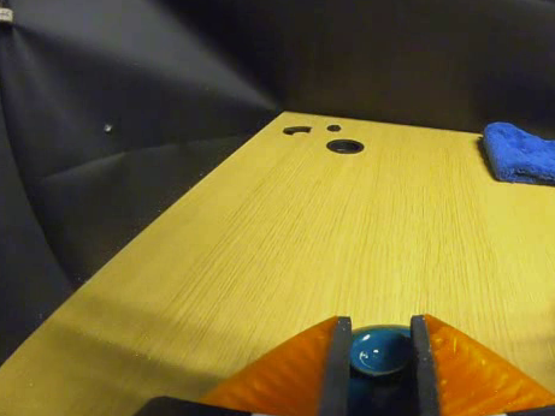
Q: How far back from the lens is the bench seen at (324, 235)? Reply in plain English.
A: That's 13.8 in.
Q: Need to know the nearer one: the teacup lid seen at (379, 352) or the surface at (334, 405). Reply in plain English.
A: The surface at (334, 405) is in front.
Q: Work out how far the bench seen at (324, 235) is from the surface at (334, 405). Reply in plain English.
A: Straight line: 10.4 in.
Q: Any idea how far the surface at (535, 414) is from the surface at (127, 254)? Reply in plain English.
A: That's roughly 12.6 in.
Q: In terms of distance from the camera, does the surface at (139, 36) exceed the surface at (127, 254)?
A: Yes.
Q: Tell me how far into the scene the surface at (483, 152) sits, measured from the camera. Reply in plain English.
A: It's about 20.0 in away.
